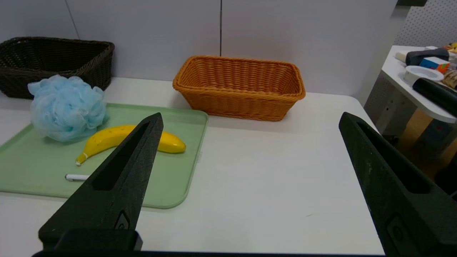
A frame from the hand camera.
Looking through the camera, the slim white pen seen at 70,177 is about 38.9 centimetres away.
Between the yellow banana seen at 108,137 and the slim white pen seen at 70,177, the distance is 9.1 centimetres.
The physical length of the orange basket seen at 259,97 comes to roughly 28.5 centimetres.
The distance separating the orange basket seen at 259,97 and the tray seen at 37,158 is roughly 44.1 centimetres.
